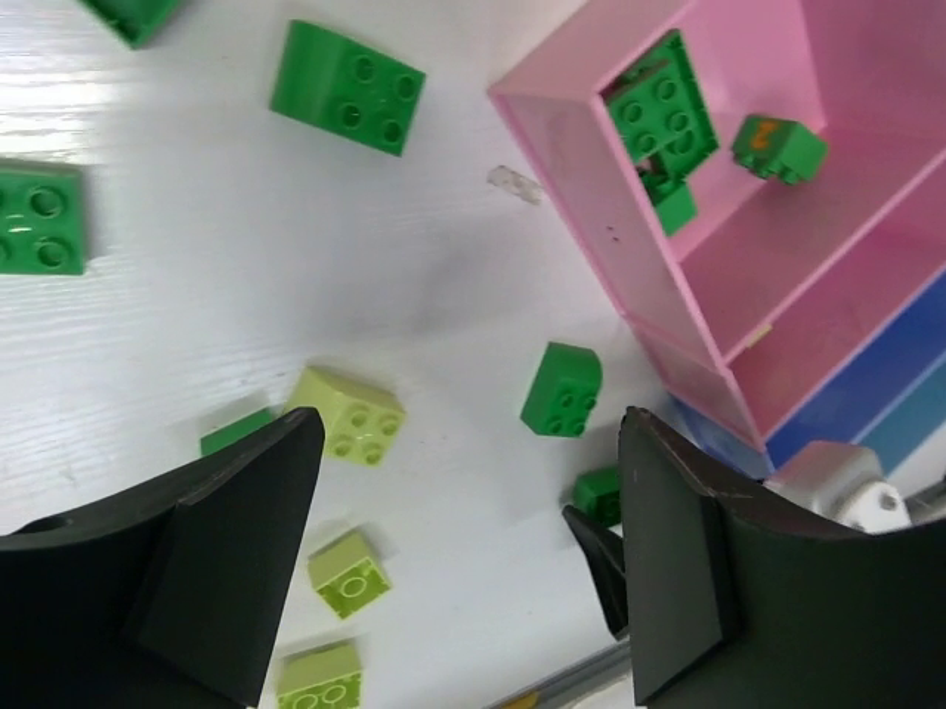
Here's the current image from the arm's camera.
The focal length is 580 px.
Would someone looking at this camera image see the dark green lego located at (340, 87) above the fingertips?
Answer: Yes.
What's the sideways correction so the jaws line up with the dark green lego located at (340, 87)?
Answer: 4.1 cm to the left.
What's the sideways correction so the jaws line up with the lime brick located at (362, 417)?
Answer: 4.4 cm to the left.
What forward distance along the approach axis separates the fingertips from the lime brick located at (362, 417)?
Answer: Roughly 6.2 cm.
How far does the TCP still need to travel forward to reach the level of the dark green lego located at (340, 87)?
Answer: Roughly 11.6 cm.
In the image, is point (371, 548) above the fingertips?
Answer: No.
